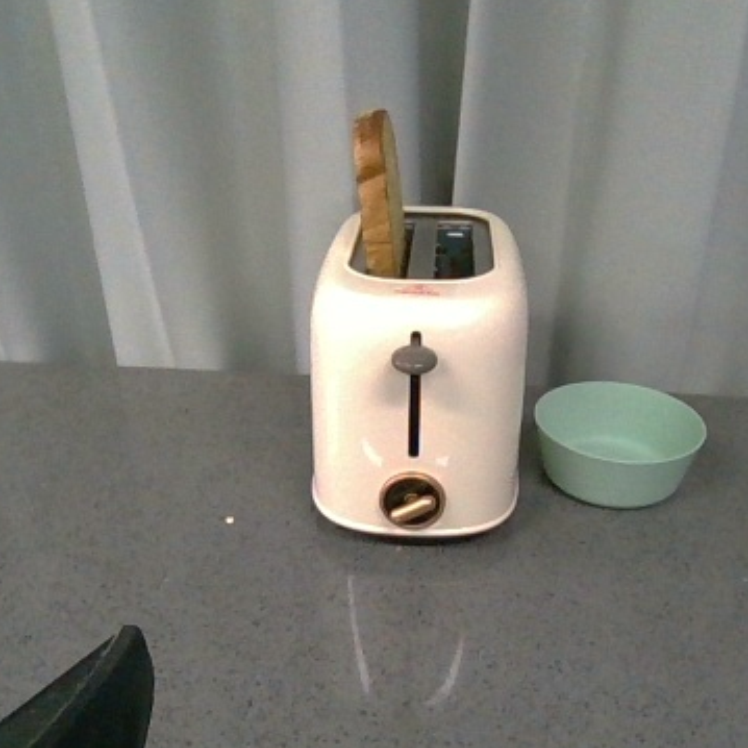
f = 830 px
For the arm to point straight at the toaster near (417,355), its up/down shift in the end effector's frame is 0.092 m down.
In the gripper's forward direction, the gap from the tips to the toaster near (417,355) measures 0.343 m.
